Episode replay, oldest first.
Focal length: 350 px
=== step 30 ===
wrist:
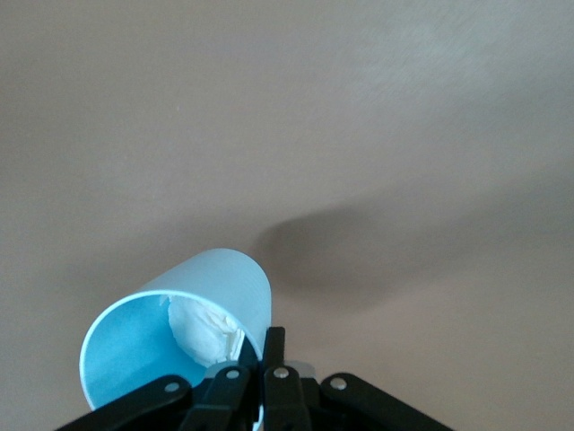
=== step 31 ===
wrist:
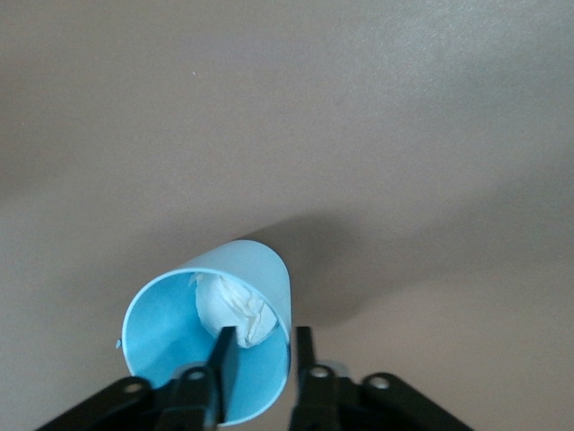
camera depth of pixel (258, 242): 21.9 centimetres
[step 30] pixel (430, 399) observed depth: 27.0 centimetres
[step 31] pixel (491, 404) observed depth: 22.5 centimetres
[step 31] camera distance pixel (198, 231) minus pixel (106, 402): 12.1 centimetres
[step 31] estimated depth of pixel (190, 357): 18.4 centimetres
